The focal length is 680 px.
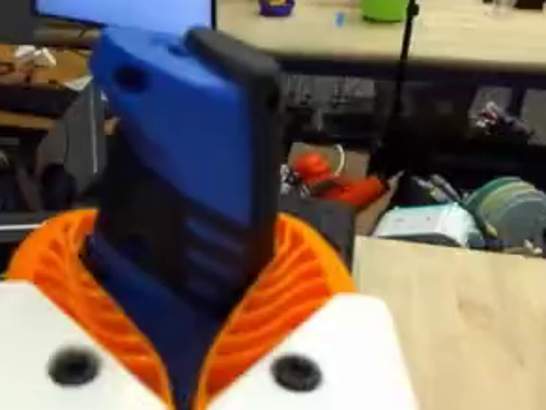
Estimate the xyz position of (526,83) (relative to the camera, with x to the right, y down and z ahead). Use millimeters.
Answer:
(735, -363, 2158)

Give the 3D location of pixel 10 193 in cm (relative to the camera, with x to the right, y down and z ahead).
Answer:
(-35.8, -1.5, 89.5)

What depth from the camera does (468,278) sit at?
2.795ft

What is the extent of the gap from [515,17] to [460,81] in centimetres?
65.0

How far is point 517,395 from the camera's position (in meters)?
0.680

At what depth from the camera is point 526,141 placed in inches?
98.93

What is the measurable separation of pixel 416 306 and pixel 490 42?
1743mm

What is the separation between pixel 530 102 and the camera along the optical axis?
12.589 feet

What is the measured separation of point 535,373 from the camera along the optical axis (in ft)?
2.344

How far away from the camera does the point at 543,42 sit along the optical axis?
92.71 inches

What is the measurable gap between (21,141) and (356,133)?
159.3 centimetres

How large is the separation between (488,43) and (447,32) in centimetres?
15.1

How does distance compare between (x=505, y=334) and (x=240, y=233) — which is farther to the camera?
(x=505, y=334)

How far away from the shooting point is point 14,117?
1.340m

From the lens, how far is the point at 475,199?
3.850 feet

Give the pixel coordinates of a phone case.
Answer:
(187,171)

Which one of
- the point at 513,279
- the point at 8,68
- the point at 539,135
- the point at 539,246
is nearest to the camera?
the point at 513,279

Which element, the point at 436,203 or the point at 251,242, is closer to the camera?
the point at 251,242
